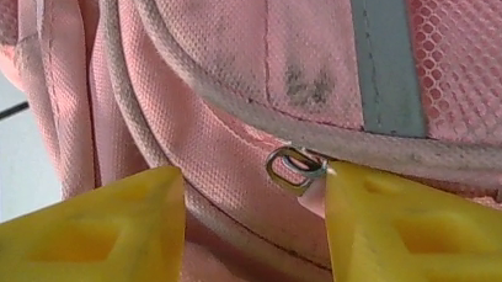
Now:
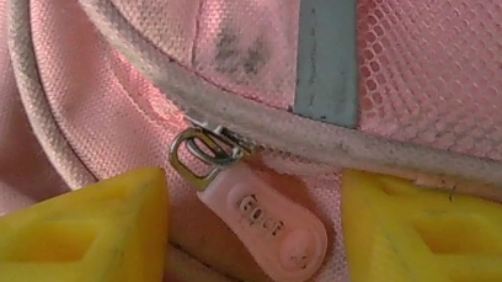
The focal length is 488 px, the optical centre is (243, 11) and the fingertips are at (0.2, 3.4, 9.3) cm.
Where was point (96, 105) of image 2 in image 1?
[198, 137]
